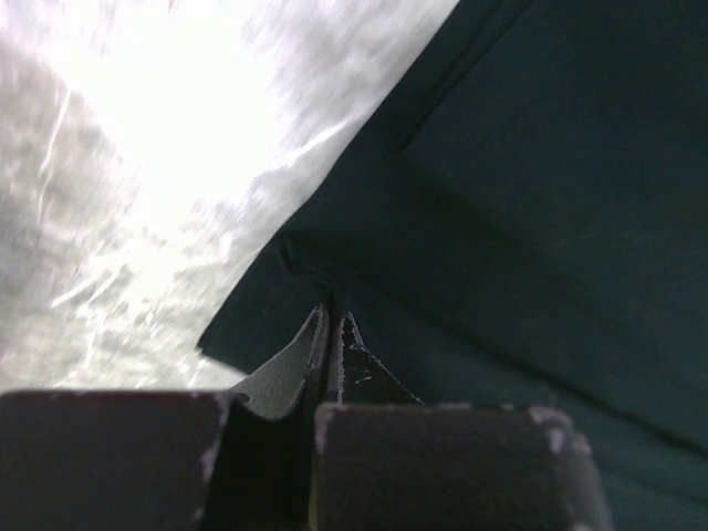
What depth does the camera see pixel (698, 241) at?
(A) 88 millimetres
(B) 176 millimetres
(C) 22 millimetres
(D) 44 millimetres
(B) 176 millimetres

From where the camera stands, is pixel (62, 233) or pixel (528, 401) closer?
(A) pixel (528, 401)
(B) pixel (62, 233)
(B) pixel (62, 233)

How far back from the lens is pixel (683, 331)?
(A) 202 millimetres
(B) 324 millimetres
(A) 202 millimetres

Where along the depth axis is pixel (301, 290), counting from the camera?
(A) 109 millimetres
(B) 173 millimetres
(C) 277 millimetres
(B) 173 millimetres

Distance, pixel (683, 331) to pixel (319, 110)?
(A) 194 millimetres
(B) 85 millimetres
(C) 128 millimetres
(A) 194 millimetres

